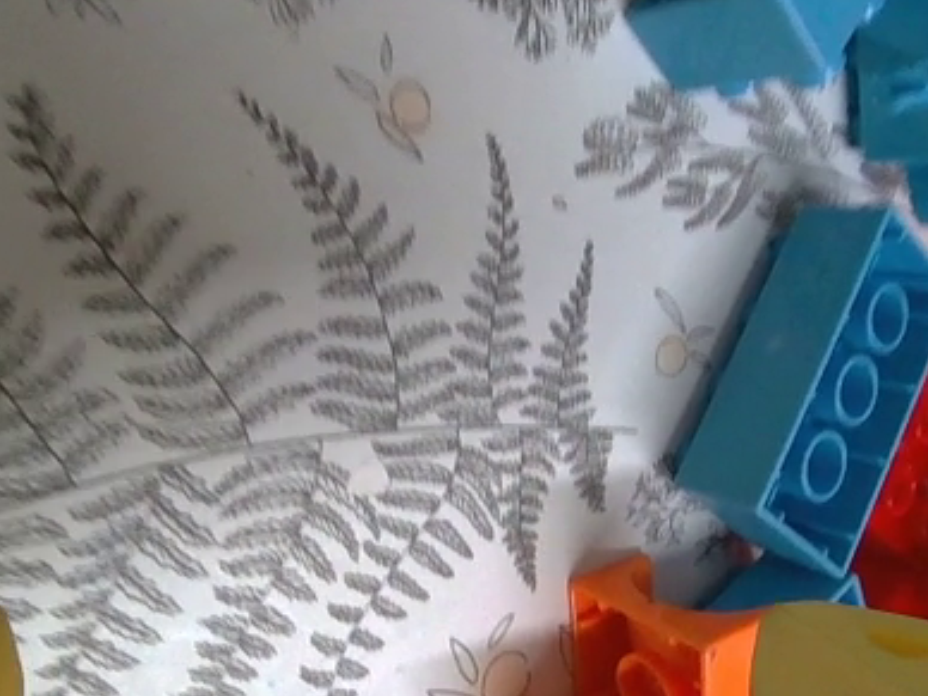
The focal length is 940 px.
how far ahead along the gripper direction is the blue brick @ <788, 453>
71 mm.

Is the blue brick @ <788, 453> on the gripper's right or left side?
Right.

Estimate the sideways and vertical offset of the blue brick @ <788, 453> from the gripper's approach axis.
68 mm right; 27 mm down.

